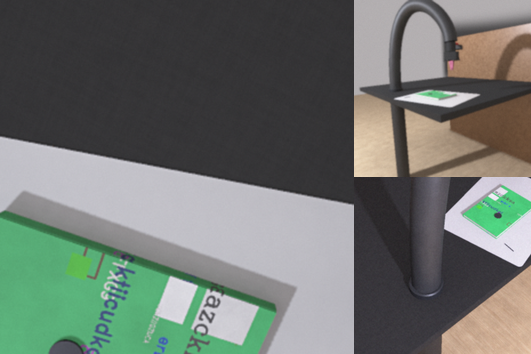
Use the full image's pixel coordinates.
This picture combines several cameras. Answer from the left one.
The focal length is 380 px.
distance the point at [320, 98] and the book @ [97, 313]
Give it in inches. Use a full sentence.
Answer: The vector from the point at [320, 98] to the book @ [97, 313] has a length of 8.0 in.
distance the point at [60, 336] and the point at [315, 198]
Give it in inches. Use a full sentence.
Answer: The vector from the point at [60, 336] to the point at [315, 198] has a length of 7.7 in.
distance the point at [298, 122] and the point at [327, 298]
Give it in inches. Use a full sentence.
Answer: The vector from the point at [298, 122] to the point at [327, 298] has a length of 4.9 in.
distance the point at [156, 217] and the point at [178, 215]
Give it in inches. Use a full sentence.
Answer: The vector from the point at [156, 217] to the point at [178, 215] has a length of 0.6 in.
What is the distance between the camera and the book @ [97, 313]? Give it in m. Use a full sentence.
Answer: In camera coordinates, the book @ [97, 313] has a depth of 0.263 m.
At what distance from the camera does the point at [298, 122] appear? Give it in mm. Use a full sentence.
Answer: The point at [298, 122] lies at roughly 232 mm from the camera.
